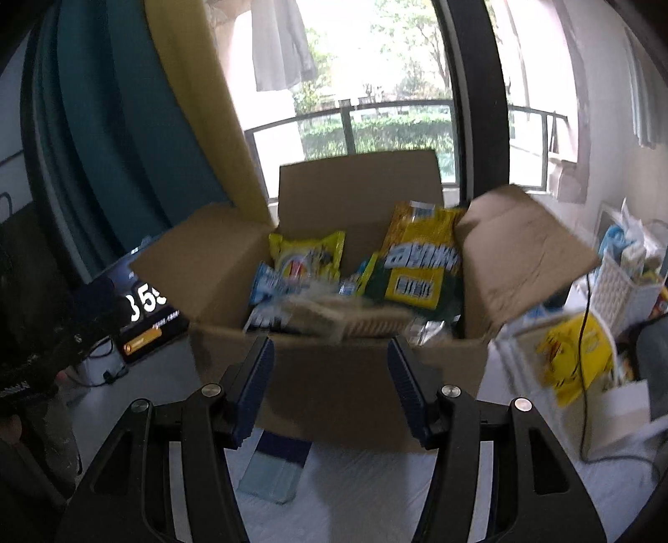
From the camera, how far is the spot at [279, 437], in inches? 8.9 inches
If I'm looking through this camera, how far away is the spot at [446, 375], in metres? 0.161 metres
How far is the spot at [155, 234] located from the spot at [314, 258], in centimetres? 30.6 centimetres
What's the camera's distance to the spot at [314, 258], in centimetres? 36.6 centimetres
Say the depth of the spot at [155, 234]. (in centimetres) 39.4 centimetres
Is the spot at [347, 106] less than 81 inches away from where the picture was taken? yep
